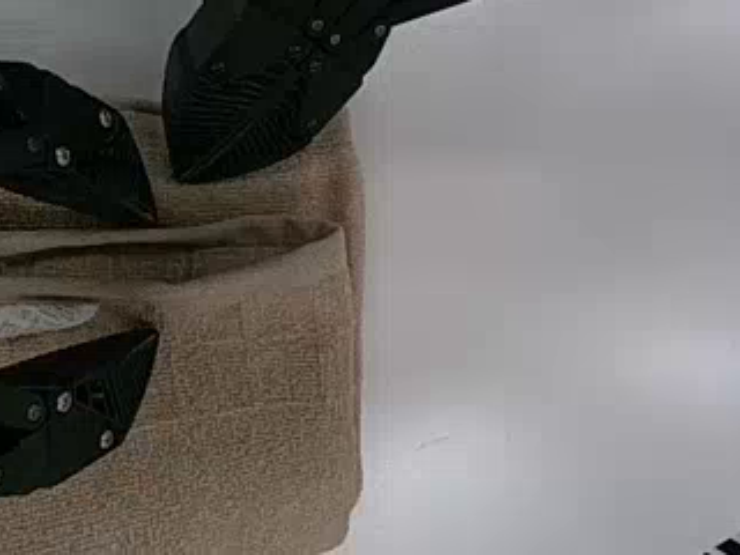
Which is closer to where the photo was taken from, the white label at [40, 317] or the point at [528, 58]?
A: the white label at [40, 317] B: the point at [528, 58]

A

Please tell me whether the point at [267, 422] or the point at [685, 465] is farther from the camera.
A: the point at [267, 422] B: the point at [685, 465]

B

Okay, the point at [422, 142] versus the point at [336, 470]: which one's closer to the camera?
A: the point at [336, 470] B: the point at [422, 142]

A

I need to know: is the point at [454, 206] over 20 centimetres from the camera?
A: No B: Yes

B

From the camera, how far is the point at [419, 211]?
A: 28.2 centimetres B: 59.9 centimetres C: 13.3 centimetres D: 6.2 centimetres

A

